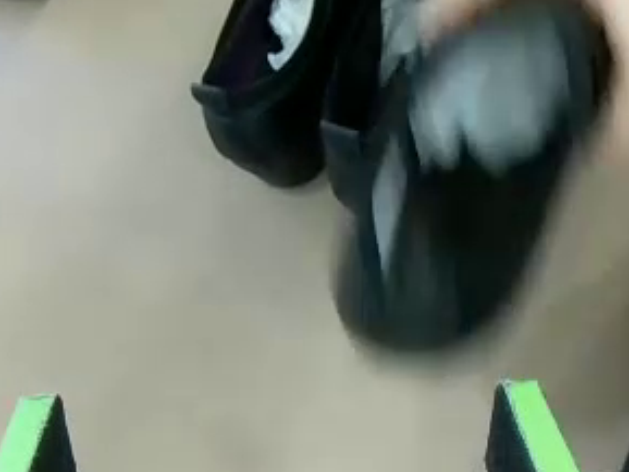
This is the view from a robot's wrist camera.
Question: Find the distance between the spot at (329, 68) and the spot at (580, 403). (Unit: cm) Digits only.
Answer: 23.0

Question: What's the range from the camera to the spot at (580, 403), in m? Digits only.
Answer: 0.389

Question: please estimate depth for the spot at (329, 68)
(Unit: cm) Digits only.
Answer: 44.3

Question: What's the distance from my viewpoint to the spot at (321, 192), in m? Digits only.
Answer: 0.495

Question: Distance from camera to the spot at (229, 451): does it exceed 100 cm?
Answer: No.

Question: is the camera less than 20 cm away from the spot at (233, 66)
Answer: No.

